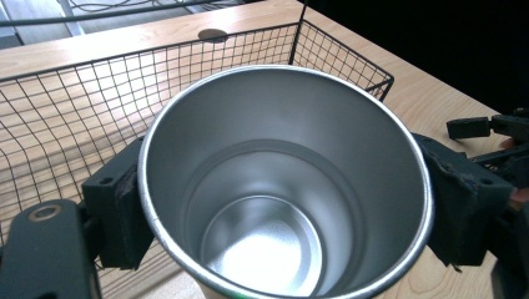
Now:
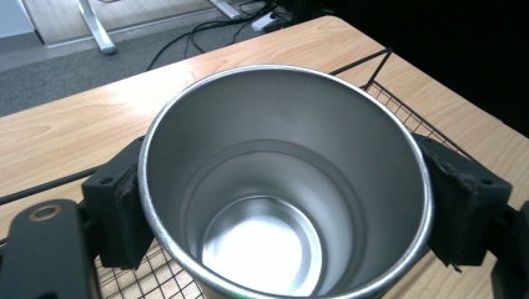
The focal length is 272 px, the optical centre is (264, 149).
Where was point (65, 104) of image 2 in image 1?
[33, 48]
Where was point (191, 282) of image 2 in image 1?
hidden
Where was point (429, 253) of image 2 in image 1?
hidden
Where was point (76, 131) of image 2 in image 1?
[42, 67]
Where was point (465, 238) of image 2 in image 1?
on the gripper
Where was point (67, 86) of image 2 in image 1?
hidden
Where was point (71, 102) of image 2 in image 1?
[39, 48]
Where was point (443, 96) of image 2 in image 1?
[379, 54]
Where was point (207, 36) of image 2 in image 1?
hidden
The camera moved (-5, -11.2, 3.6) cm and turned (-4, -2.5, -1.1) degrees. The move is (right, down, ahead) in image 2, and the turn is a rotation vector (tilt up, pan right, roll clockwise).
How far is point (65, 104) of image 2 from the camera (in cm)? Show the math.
In image 1: (33, 48)
Lens distortion: small
Without the rotation = (33, 48) rotated by (4, 2.5, 1.1) degrees = (49, 25)
Parallax in y = 25 − 104 = -79 px
Pixels from centre = 25 − 149 = -124 px
Depth = (focal length × move down − pixels from centre × move ahead) / parallax = (272 × (-11.2) − (-124) × 3.6) / (-79) = (-3046.4 − (-446.4)) / (-79) = -2600 / (-79) = 32.9 cm
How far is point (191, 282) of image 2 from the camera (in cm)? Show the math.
In image 1: hidden, so can't triangulate
Depth by eye ≈ 22.3 cm
